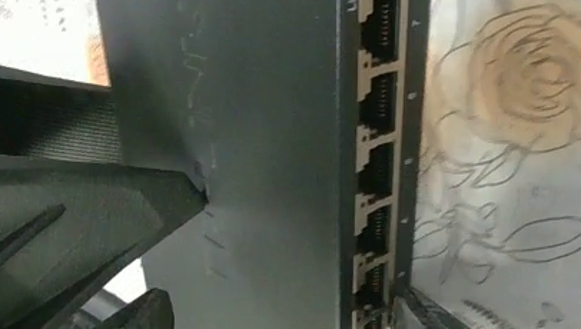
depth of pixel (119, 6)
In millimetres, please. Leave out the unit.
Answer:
169
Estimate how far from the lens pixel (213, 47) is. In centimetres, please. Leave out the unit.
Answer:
14.0
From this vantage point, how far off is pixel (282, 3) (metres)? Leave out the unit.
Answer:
0.118
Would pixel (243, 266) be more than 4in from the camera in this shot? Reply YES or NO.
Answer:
YES
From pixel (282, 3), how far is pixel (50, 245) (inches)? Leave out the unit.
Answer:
3.3
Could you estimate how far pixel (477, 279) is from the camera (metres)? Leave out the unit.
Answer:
0.133
